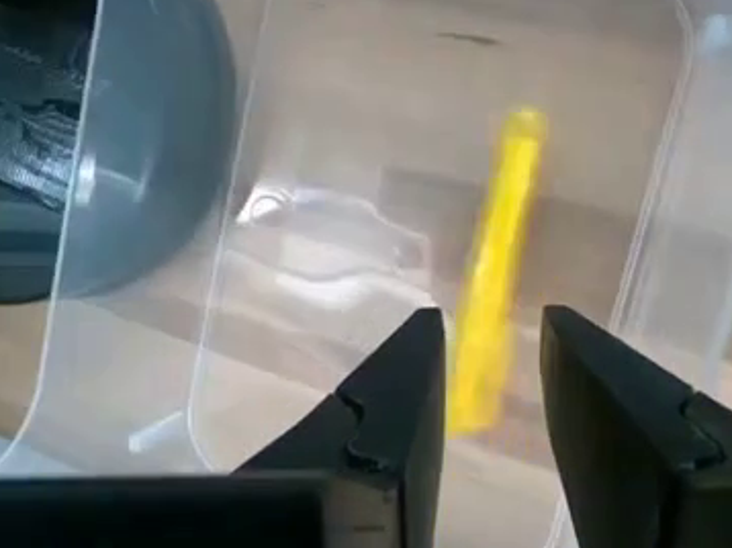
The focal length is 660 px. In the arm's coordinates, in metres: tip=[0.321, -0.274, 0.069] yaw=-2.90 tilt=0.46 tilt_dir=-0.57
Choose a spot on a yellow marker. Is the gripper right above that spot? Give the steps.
Yellow marker: at (485, 344)
Going straight down, the gripper lands at: (561, 280)
Gap right in the picture: about -0.021 m
Gap up in the picture: about -0.018 m
Picture right, in the arm's axes = (cos(yaw), sin(yaw)) = (cos(-2.90), sin(-2.90)) = (-0.971, -0.239)
Picture up, in the arm's axes = (-sin(yaw), cos(yaw)) = (0.239, -0.971)
Move = gap right * picture right + gap up * picture up = -0.021 * (-0.971, -0.239) + (-0.018) * (0.239, -0.971) = (0.016, 0.022) m
New position = tip + move = (0.321, -0.274) + (0.016, 0.022) = (0.337, -0.252) m
Length of the move = sqrt(0.016^2 + 0.022^2) = 0.027 m
Lined up (within 0.02 m)? 0.027 >= 0.02, so no
